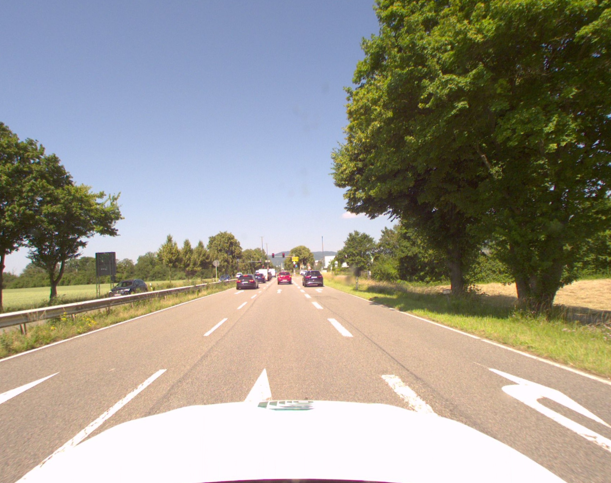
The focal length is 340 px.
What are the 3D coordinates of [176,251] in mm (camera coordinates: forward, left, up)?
(61663, 23875, -1829)

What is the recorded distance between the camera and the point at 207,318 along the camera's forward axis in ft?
36.8

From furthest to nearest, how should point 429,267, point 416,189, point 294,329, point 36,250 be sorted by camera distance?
point 429,267 → point 36,250 → point 416,189 → point 294,329

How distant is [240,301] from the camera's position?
1768cm

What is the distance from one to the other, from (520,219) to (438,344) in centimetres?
569

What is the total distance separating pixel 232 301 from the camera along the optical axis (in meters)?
17.9

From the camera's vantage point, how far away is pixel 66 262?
28.3 m

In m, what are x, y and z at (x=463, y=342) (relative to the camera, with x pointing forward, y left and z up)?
(7.02, -3.17, -2.03)

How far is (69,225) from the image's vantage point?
25.4 meters

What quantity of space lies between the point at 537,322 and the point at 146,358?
952 cm

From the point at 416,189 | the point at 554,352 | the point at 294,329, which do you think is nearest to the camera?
the point at 554,352

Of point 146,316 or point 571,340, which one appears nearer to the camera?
point 571,340

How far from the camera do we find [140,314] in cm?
1234

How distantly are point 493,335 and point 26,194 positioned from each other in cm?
2721

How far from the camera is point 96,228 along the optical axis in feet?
87.5

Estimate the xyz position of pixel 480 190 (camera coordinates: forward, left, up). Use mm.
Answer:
(11126, -5341, 1513)

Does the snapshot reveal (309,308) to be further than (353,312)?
Yes

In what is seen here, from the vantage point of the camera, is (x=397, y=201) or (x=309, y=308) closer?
(x=309, y=308)

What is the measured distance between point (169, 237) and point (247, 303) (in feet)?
169

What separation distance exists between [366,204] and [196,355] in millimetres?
14694

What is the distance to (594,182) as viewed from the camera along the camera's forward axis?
10359 millimetres

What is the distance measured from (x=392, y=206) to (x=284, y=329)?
13055 mm

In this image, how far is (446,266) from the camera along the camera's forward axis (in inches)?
724
